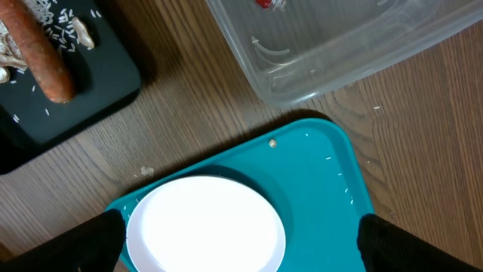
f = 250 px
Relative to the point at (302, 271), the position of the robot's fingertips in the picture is higher.
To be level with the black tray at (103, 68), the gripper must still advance 17.3 centimetres.
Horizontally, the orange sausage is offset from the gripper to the left.
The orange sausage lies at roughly 21.4 centimetres from the camera.
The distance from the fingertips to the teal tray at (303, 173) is 20.1 centimetres.
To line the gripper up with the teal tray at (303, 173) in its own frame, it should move 7.0 centimetres to the right and 9.0 centimetres down.
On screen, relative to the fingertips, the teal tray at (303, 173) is higher.
